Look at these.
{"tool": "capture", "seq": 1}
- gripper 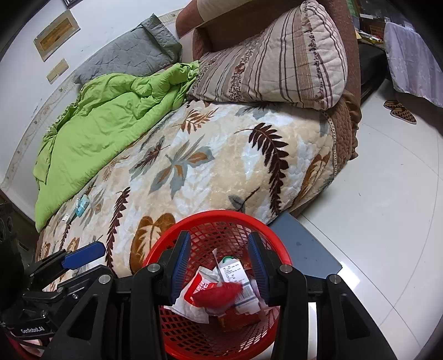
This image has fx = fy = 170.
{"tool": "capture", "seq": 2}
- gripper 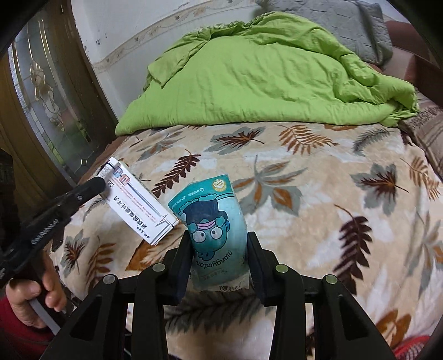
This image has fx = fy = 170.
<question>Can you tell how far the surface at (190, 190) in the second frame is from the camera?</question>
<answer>11.4 cm.</answer>
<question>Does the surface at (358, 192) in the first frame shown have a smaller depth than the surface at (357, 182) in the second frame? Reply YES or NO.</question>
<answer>NO.</answer>
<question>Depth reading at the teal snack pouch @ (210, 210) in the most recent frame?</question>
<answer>10.9 cm.</answer>
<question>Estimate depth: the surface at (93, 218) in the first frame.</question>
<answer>39.8 cm.</answer>
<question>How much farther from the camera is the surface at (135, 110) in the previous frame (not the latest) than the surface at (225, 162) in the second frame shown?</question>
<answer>29.3 cm.</answer>
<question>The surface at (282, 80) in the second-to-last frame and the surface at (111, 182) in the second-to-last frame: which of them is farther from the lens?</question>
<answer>The surface at (111, 182) in the second-to-last frame.</answer>
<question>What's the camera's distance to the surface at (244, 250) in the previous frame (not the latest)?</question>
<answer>25.9 cm.</answer>
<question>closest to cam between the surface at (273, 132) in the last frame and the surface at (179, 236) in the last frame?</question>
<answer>The surface at (179, 236) in the last frame.</answer>
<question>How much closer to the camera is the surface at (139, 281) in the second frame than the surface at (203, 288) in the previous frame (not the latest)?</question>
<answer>18.8 cm.</answer>
